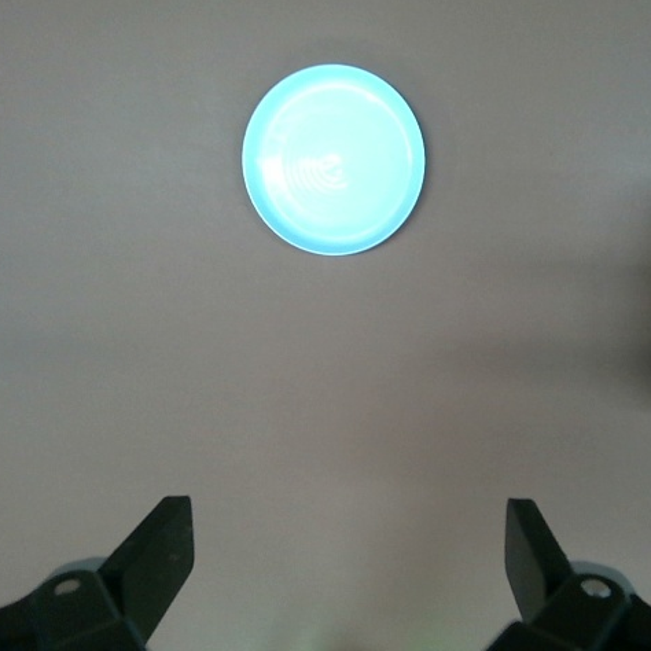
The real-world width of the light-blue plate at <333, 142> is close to 18.6 centimeters.
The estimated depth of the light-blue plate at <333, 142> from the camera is 54.1 centimeters.
